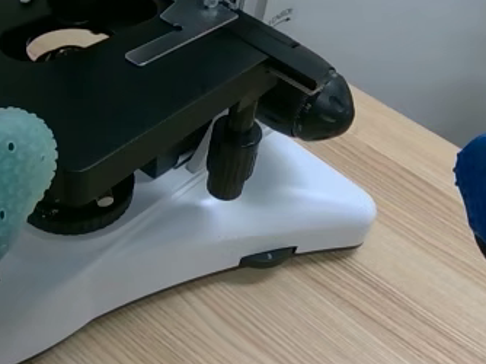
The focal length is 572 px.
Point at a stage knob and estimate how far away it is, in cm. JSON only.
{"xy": [235, 152], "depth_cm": 30.8}
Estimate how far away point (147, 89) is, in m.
0.231
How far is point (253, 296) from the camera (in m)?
0.387
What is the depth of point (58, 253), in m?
0.299
